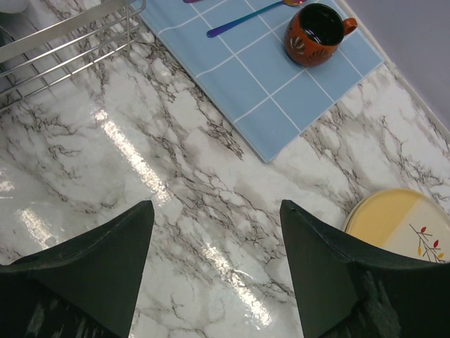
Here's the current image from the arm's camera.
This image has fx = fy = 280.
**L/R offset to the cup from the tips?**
About 148 mm right, I think.

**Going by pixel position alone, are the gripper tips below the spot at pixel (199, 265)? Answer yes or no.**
No.

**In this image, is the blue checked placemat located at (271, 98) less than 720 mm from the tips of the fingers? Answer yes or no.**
yes

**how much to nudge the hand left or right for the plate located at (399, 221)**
From here, 259 mm right.

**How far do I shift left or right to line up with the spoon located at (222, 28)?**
Approximately 2 mm right.

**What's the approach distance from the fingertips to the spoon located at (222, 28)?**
Roughly 357 mm.

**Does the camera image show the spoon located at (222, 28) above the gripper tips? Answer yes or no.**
Yes.

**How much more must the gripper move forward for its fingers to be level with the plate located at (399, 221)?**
That'd be 118 mm.

